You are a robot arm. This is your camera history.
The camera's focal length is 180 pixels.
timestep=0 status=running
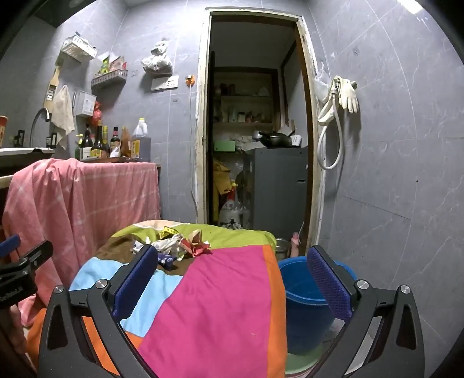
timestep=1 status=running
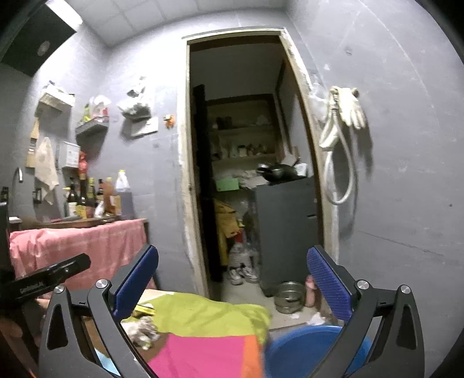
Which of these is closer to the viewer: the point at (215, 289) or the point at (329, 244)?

point at (329, 244)

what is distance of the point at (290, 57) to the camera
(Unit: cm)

86.8

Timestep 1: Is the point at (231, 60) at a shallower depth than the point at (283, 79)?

Yes.

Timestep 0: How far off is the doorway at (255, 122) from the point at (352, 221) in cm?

176.1

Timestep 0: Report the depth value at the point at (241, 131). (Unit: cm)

217.8

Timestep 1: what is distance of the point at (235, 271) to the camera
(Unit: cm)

159.8

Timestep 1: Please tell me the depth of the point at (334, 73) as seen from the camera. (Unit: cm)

65.1

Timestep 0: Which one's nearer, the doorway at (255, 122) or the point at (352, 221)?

point at (352, 221)

